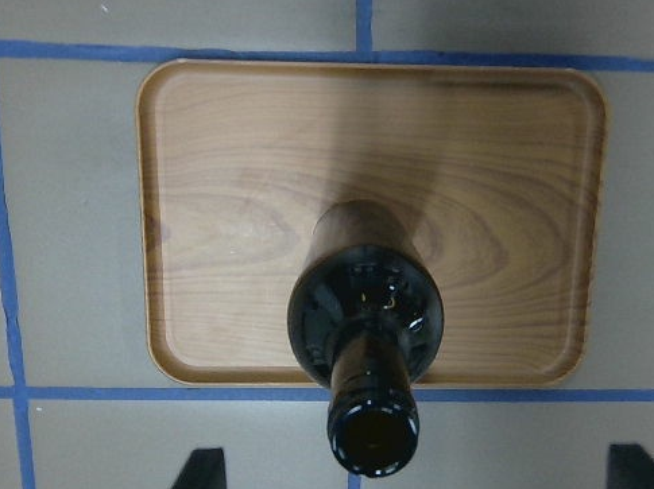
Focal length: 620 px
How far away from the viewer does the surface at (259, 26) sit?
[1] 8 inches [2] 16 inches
[2]
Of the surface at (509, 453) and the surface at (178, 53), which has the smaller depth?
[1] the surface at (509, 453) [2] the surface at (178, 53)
[2]
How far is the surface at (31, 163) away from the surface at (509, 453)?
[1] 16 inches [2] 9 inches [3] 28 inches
[1]
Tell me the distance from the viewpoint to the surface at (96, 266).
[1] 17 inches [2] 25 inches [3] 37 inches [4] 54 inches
[1]
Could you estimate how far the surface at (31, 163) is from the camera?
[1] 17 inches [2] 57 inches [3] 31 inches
[1]
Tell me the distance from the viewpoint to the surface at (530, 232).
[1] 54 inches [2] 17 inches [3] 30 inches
[2]
